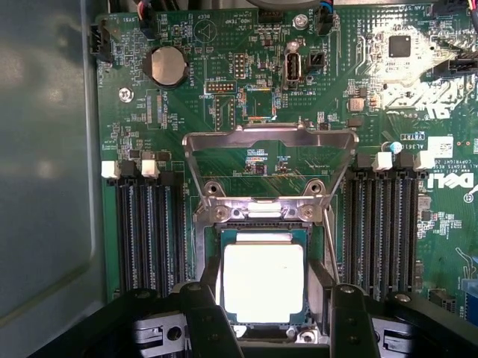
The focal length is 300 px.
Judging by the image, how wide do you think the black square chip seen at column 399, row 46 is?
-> 1.1 centimetres
